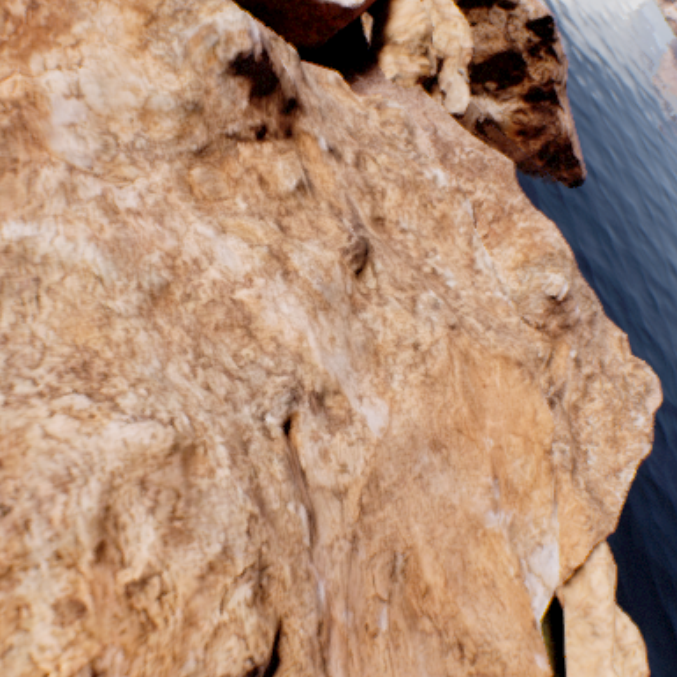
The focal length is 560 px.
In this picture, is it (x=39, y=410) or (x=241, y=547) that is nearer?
(x=39, y=410)

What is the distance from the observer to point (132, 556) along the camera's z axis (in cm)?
1160

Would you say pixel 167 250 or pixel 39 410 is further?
pixel 167 250

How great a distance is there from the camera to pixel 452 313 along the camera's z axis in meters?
23.6

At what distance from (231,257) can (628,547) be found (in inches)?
1781

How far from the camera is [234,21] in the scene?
1943cm

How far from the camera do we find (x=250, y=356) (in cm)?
1691

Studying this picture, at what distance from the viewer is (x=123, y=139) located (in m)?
17.7

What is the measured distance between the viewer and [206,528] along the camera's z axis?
41.8ft

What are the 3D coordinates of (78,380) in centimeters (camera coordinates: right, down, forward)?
(-606, 94, 1284)

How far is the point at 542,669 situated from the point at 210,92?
22983 mm

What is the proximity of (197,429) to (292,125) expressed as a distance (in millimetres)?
15050

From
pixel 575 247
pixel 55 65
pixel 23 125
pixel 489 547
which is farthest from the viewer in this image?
pixel 575 247

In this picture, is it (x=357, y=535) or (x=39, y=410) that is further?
(x=357, y=535)

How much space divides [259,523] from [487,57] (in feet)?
187

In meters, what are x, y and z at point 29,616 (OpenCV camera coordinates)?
(-5.62, 4.98, 10.20)

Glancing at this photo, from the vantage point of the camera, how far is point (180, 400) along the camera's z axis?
14.0 m

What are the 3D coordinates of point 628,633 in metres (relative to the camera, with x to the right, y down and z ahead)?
(17.98, 18.28, 37.19)

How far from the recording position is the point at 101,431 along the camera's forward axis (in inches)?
475

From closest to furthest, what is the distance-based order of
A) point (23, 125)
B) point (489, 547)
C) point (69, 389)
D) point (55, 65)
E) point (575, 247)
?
point (69, 389) < point (23, 125) < point (55, 65) < point (489, 547) < point (575, 247)

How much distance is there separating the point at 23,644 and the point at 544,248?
37760 millimetres

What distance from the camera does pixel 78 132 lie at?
1665 cm

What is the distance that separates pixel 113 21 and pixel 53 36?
2.37 meters
